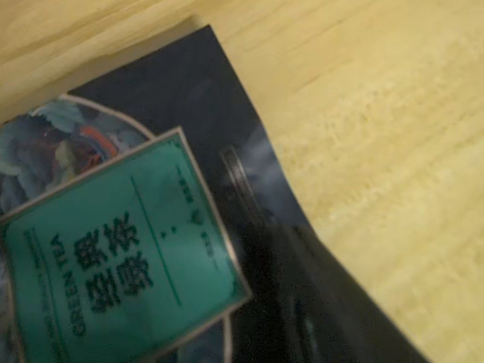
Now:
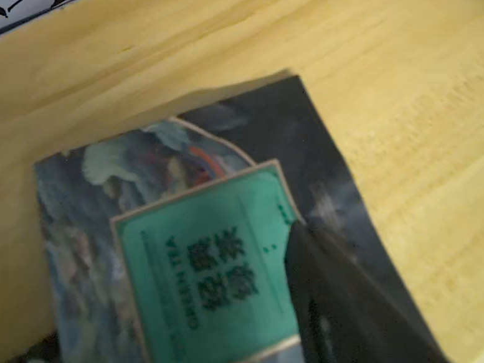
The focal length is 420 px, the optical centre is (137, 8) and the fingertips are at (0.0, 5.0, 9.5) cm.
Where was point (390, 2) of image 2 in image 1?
out of view
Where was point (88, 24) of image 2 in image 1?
out of view
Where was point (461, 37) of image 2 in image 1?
out of view
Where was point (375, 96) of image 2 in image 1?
[394, 44]
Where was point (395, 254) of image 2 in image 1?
[411, 223]
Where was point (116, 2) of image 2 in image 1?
out of view
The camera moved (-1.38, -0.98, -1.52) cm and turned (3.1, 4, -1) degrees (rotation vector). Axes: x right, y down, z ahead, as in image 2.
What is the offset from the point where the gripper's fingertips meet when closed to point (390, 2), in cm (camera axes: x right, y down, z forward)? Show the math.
Same point in image 1: out of view, so can't triangulate
Estimated depth ≈ 15.2 cm
Right of the camera = (x − centre x) × depth ÷ focal length = (390 − 137) × 15.2 ÷ 420 = 9.2 cm
Down from the camera = (y − centre y) × depth ÷ focal length = (2 − 8) × 15.2 ÷ 420 = -0.2 cm
From the fingertips = (right, down, depth) − fingertips = (9.2, -0.2, 15.2) − (0.0, 5.0, 9.5) = (9.2, -5.2, 5.7) cm
Between the fingers? no
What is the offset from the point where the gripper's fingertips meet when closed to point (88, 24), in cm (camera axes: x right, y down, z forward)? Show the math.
Same point in image 1: out of view, so can't triangulate
Estimated depth ≈ 14.7 cm
Right of the camera = (x − centre x) × depth ÷ focal length = (88 − 137) × 14.7 ÷ 420 = -1.7 cm
Down from the camera = (y − centre y) × depth ÷ focal length = (24 − 8) × 14.7 ÷ 420 = 0.6 cm
From the fingertips = (right, down, depth) − fingertips = (-1.7, 0.6, 14.7) − (0.0, 5.0, 9.5) = (-1.7, -4.4, 5.2) cm
Between the fingers? no
